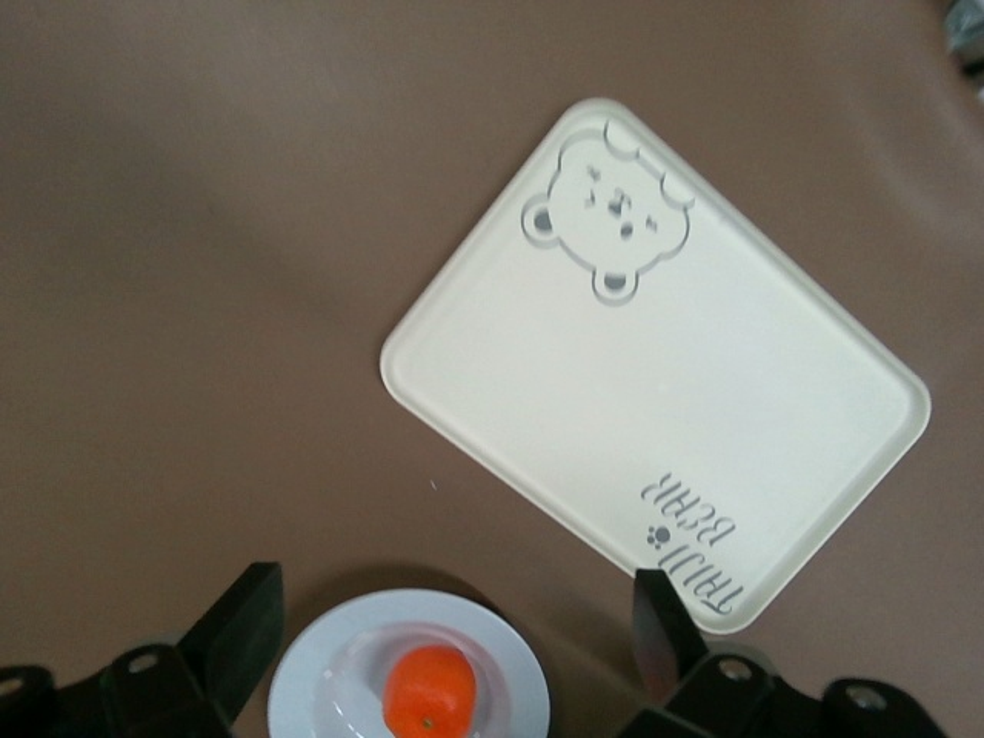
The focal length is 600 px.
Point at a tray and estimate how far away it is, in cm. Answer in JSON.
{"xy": [617, 345], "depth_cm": 45.5}
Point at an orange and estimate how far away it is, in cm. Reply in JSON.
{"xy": [428, 695], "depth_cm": 43.5}
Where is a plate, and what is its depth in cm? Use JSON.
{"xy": [329, 677], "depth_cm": 46.9}
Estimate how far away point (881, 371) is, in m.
0.473
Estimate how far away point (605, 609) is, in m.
0.490
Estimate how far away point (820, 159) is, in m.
0.444
